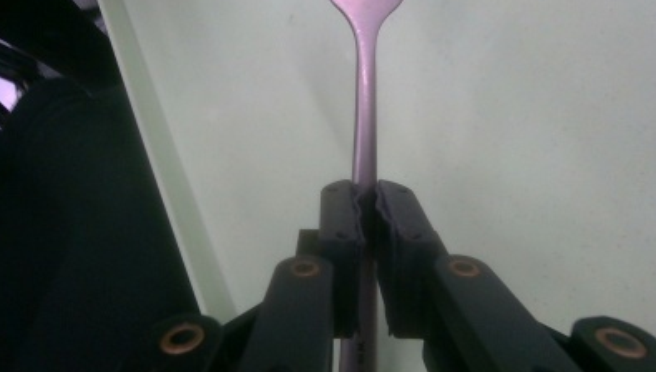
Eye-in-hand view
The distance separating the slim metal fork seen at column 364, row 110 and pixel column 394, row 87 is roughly 0.073 meters.
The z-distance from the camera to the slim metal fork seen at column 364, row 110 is 0.088 meters.
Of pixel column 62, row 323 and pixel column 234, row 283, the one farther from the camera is pixel column 62, row 323.
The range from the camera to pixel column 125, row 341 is 0.173 meters.
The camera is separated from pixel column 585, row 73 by 0.132 meters.
